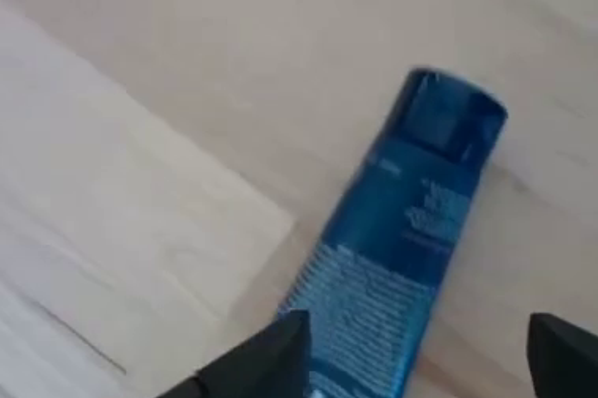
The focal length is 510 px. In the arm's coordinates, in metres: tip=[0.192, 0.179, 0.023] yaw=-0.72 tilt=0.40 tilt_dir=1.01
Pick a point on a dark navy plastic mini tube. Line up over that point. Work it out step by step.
Dark navy plastic mini tube: at (373, 272)
Going straight down, the gripper lands at: (423, 323)
Gap right in the image ≈ -0.013 m
Gap up in the image ≈ 0.014 m
Image right, in the arm's axes = (cos(yaw), sin(yaw)) = (cos(-0.72), sin(-0.72)) = (0.752, -0.659)
Image up, in the arm's axes = (-sin(yaw), cos(yaw)) = (0.659, 0.752)
Move = gap right · image right + gap up · image up = -0.013 · (0.752, -0.659) + 0.014 · (0.659, 0.752) = (-0.001, 0.019) m
New position = tip + move = (0.192, 0.179) + (-0.001, 0.019) = (0.191, 0.198) m
Length of the move = √((-0.001)² + 0.019²) = 0.019 m
Lined up to begin with (within 0.02 m)? 0.019 < 0.02, so yes
